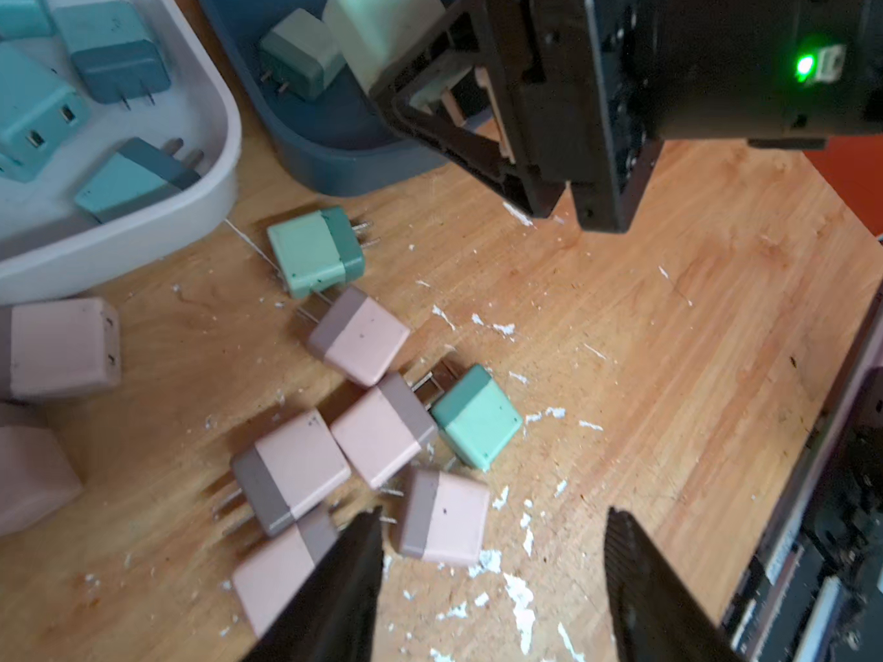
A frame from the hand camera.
The vertical direction in the picture that takes the mint green plug at [478, 420] to the light blue plug at [142, 175] is up.
Horizontal move in the image needed to bring the mint green plug at [478, 420] to the light blue plug at [142, 175]: left.
